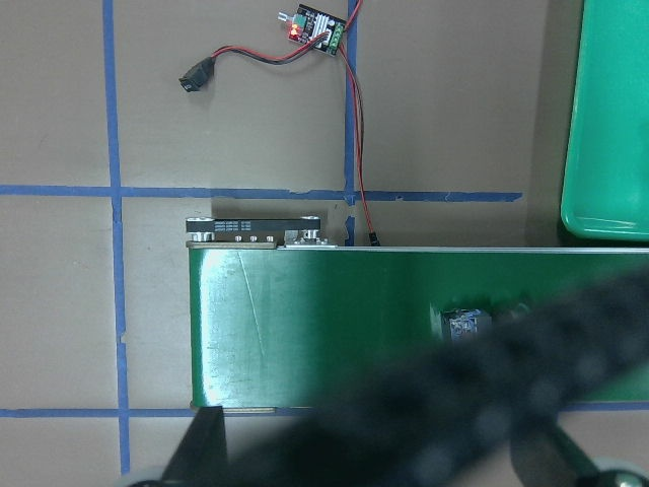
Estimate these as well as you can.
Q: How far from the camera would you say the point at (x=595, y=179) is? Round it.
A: About 50 centimeters from the camera.
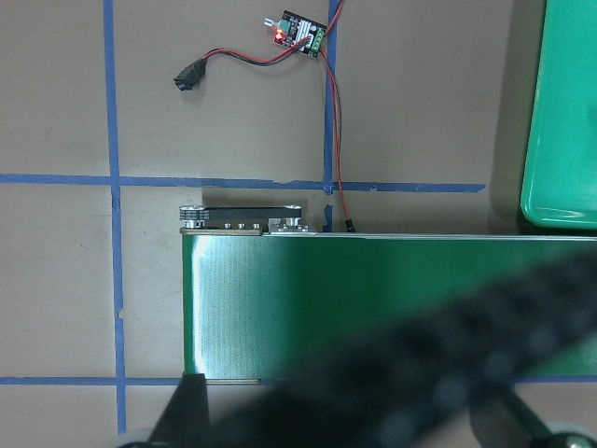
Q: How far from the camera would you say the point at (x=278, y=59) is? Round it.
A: About 47 centimeters from the camera.
